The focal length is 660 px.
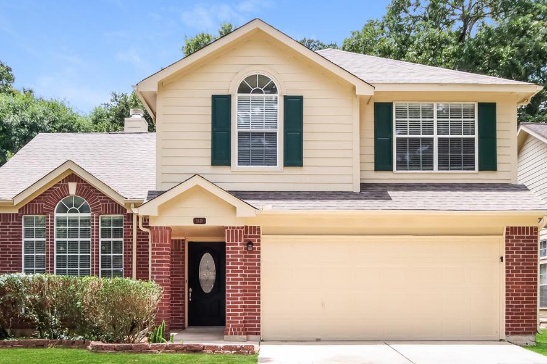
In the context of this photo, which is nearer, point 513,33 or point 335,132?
point 335,132

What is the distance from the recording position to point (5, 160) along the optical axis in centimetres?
3174

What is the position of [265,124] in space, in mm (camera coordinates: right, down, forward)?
(-170, -1250, 14383)

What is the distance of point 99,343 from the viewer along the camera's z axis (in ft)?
37.9

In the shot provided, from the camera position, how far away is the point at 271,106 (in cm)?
1444

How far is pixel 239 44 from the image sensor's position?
14.5 m

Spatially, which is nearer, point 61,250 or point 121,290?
point 121,290

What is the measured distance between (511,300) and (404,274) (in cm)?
223

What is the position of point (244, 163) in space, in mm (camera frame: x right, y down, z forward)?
(-627, -411, 14323)

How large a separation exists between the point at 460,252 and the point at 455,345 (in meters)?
1.96

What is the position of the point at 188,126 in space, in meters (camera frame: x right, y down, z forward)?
(-1.86, -1.22, 14.34)

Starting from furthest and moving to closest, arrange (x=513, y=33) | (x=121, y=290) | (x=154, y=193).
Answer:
(x=513, y=33)
(x=154, y=193)
(x=121, y=290)

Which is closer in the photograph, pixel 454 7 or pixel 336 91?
pixel 336 91

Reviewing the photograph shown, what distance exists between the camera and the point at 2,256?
49.6 feet

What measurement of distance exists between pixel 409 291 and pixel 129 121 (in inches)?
435

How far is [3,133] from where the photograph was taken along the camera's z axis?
3278 cm

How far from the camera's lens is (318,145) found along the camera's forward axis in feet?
47.3

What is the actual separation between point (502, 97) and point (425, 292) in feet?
16.1

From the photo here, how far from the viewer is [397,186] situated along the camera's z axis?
1474cm

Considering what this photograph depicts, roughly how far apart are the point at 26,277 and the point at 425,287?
8.12m

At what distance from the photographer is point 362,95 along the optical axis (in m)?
14.4

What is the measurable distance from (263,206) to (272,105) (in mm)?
2466

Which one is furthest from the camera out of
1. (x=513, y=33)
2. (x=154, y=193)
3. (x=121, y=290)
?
(x=513, y=33)
